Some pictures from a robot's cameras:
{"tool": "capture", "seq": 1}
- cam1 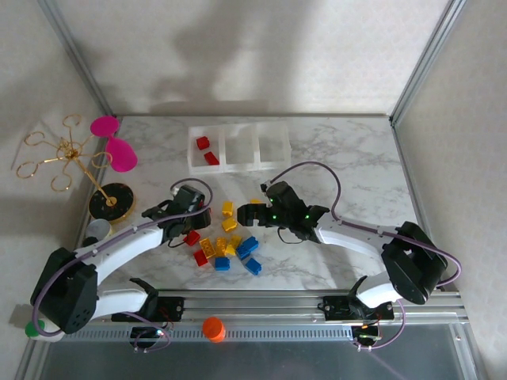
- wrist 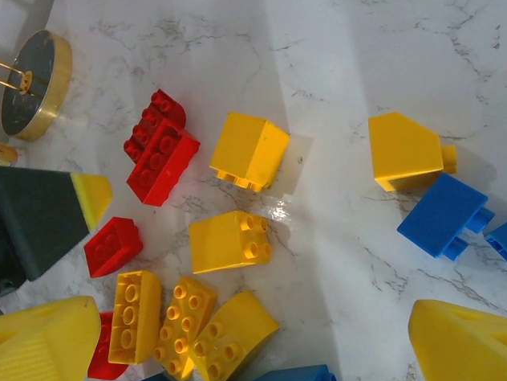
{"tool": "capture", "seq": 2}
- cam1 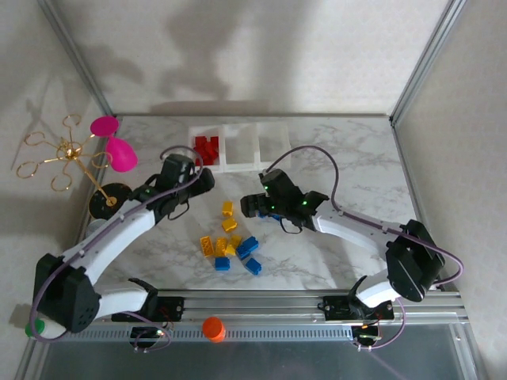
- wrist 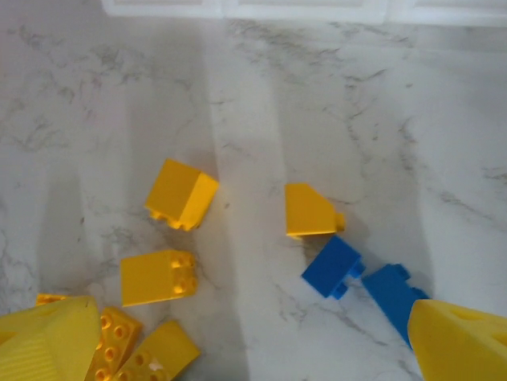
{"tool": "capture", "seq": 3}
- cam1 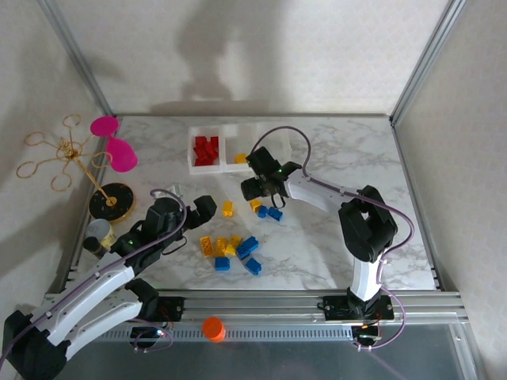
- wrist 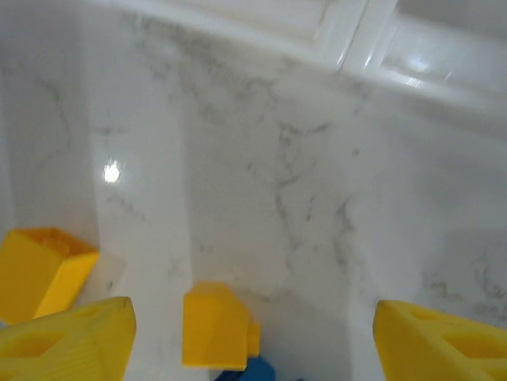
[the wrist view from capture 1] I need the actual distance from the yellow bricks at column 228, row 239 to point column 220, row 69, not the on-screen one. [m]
0.149 metres

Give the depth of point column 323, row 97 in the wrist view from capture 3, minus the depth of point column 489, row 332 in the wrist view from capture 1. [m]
0.108 metres

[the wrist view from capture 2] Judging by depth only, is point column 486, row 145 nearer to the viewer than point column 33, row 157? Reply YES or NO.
YES

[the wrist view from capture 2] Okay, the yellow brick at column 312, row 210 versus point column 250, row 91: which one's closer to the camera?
the yellow brick at column 312, row 210

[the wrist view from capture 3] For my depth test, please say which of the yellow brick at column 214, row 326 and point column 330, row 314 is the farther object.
point column 330, row 314

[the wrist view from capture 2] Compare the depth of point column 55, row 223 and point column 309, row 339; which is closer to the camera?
point column 309, row 339

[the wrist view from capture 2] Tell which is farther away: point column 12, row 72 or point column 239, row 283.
point column 12, row 72

